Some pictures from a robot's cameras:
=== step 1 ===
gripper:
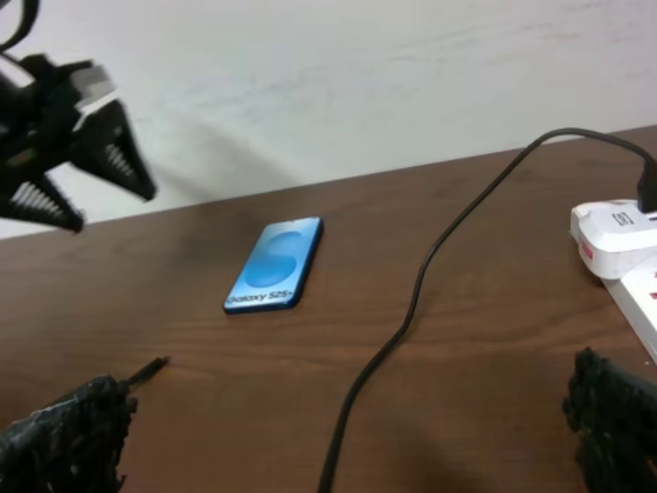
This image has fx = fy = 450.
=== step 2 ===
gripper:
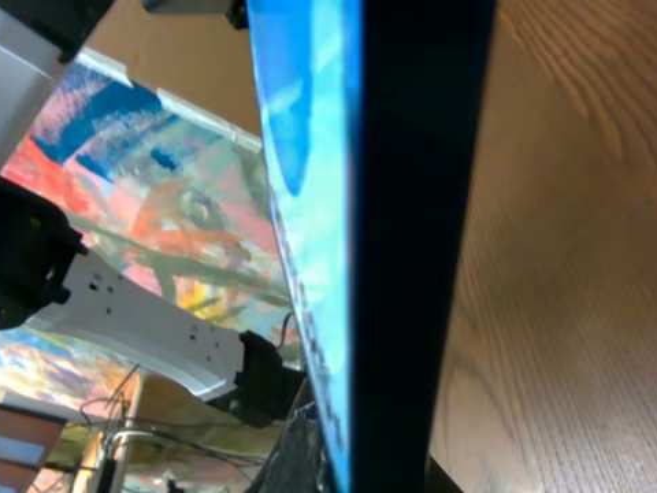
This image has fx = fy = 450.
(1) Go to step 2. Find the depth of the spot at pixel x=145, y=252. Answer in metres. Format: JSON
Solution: {"answer_m": 1.151}
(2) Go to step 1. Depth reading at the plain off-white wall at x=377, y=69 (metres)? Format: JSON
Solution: {"answer_m": 0.537}
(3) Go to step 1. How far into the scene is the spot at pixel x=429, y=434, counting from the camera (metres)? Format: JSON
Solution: {"answer_m": 0.262}
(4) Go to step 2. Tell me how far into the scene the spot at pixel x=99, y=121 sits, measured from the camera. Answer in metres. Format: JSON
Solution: {"answer_m": 0.881}
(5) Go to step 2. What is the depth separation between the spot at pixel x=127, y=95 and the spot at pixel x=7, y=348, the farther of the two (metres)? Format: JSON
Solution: {"answer_m": 0.562}
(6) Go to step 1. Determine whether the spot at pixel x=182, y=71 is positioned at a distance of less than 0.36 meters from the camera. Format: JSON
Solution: {"answer": false}
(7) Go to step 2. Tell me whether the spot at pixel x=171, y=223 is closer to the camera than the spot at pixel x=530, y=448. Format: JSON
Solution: {"answer": false}
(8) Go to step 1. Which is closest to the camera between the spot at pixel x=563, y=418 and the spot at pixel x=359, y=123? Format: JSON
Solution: {"answer": "spot at pixel x=563, y=418"}
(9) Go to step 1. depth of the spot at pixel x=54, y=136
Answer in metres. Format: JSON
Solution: {"answer_m": 0.300}
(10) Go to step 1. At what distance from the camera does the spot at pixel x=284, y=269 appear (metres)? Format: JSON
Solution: {"answer_m": 0.440}
